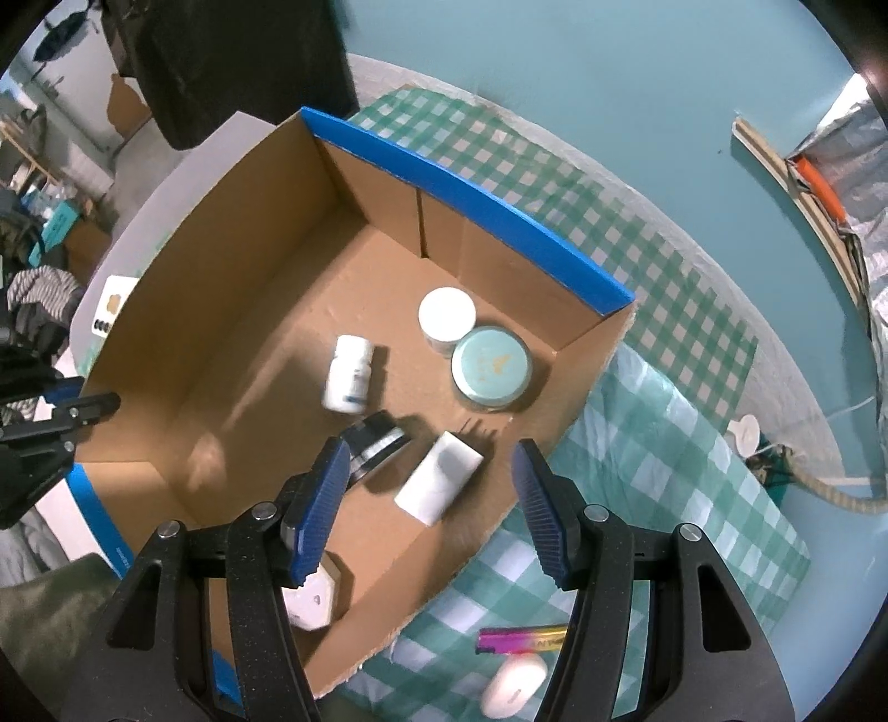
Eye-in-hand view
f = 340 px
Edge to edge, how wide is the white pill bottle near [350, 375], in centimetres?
2.7
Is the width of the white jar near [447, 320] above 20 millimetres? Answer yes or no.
yes
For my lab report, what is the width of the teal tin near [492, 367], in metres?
0.042
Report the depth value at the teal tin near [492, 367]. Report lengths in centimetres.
17.3
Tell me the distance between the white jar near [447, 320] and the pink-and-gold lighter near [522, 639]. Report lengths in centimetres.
23.7
